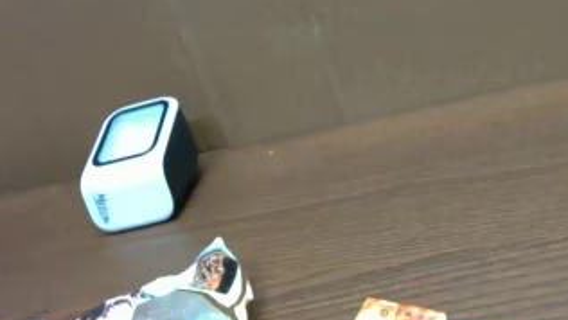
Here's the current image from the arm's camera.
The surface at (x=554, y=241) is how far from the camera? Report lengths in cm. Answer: 36.6 centimetres
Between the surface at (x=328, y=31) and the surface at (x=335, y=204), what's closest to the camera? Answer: the surface at (x=335, y=204)
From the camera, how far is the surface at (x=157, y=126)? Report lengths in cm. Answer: 61.5 centimetres
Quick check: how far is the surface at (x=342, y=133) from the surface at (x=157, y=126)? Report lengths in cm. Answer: 19.3 centimetres
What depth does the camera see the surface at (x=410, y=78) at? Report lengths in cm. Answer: 61.3 centimetres
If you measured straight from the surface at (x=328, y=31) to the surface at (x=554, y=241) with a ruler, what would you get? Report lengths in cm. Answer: 33.7 centimetres
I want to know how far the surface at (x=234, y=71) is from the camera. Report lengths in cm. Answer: 66.8 centimetres
